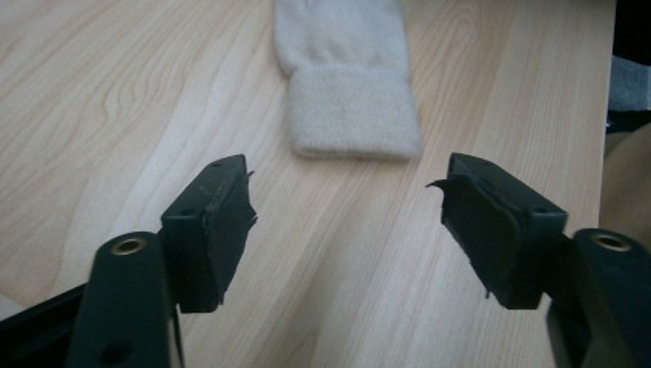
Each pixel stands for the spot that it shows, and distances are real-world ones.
pixel (157, 22) to pixel (492, 138) dist: 23.0 cm.
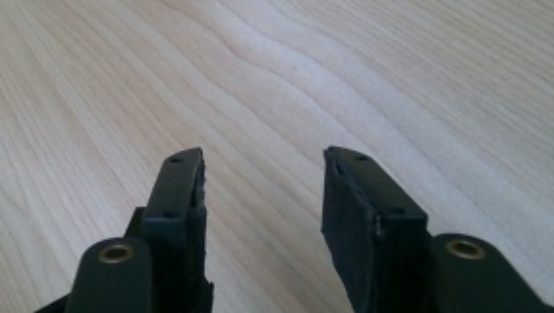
pixel (201, 107) to pixel (458, 199) dist: 9.9 cm.
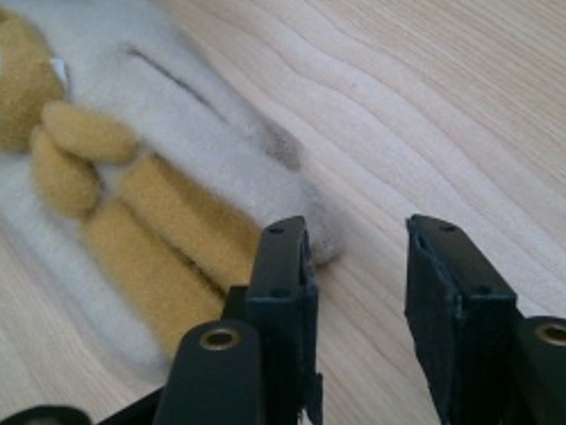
pixel (473, 257) to pixel (446, 71) dist: 13.5 cm.
